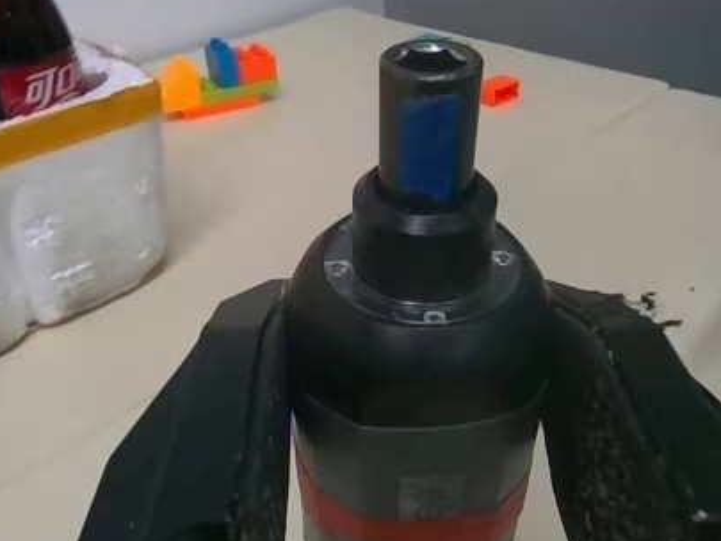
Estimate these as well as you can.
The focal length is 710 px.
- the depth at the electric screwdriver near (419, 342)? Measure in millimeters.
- 75 mm or so.
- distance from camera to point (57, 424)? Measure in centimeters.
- I'd estimate 27.4 cm.
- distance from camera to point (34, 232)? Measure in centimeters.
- About 29.1 cm from the camera.
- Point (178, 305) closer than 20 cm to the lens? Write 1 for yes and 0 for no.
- 0
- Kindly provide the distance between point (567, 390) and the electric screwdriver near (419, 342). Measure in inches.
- ~0.8 in
